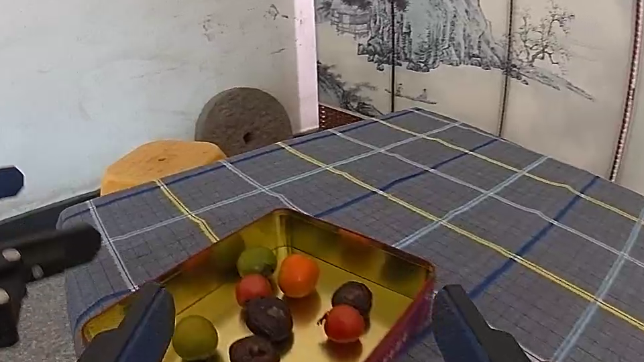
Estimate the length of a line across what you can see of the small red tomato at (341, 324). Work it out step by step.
True span ~ 3.1 cm
Endpoints: (326, 335), (360, 313)
Span in pixels = sqrt((360 - 326)**2 + (335 - 313)**2) = 40 px
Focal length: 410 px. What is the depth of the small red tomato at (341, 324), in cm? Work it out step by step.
Depth = focal length * true span / span in pixels = 410 * 3.1 / 40 = 31.8 cm
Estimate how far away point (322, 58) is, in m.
1.87
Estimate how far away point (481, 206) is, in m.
0.49
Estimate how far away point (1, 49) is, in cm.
122.1
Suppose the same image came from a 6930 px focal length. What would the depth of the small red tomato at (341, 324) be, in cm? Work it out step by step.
Depth = focal length * true span / span in pixels = 6930 * 3.1 / 40 = 537.1 cm
